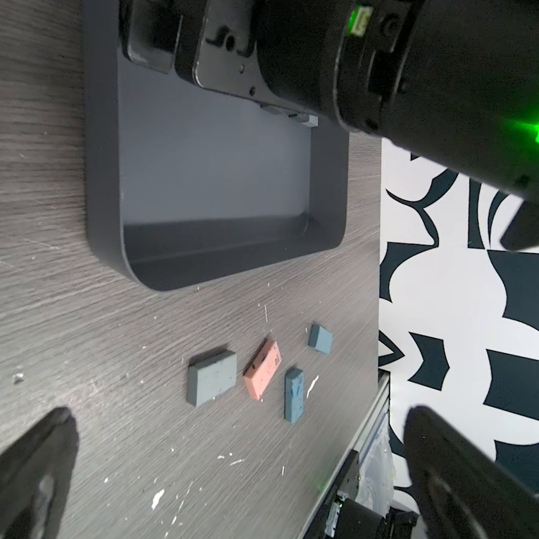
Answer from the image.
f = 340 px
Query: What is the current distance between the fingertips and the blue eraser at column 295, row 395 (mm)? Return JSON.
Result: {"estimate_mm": 295}
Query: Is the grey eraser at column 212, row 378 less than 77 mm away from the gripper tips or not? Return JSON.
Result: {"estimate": false}
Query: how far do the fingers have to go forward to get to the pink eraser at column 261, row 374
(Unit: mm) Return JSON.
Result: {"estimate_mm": 158}
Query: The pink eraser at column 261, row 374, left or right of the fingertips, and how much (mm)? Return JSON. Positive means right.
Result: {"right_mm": 25}
